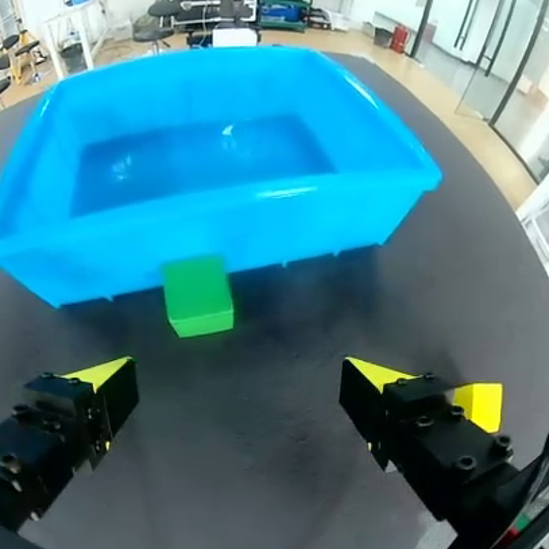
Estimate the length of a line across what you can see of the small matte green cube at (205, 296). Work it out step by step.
Actual size ≈ 3.0 cm
Endpoints: (164, 303), (231, 292)
Size in the image = √((231 - 164)² + (303 - 292)²) = 68 px
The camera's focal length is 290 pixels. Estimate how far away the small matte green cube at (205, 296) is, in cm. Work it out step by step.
Depth = focal length × actual size / size in the image = 290 × 3.0 / 68 = 12.8 cm
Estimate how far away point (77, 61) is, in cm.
183.2
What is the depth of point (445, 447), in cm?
4.3
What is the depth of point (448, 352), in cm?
13.9
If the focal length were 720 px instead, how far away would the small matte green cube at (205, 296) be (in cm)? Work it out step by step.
Depth = focal length × actual size / size in the image = 720 × 3.0 / 68 = 31.8 cm
